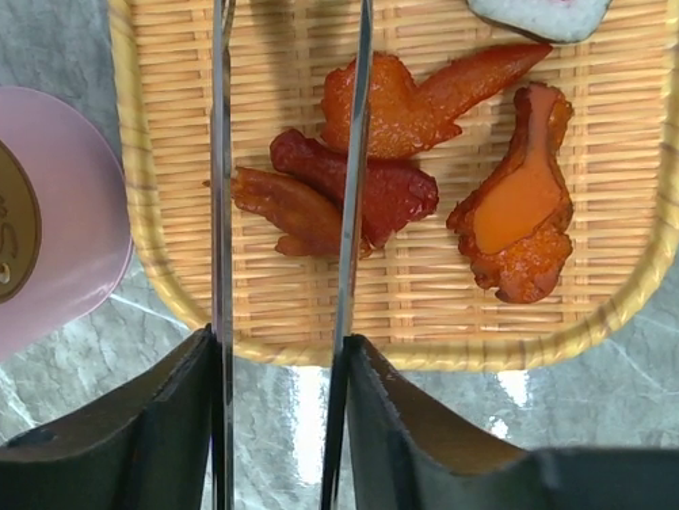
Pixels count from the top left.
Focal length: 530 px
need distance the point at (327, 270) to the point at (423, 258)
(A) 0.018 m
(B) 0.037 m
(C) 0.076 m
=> (B)
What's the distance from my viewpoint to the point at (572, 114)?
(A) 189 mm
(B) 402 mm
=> (A)
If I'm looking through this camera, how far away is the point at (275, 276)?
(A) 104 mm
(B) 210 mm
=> (B)
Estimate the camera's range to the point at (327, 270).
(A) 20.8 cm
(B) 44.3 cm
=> (A)
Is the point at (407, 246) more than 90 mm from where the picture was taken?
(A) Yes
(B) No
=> (A)
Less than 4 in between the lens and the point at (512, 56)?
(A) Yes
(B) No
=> (B)
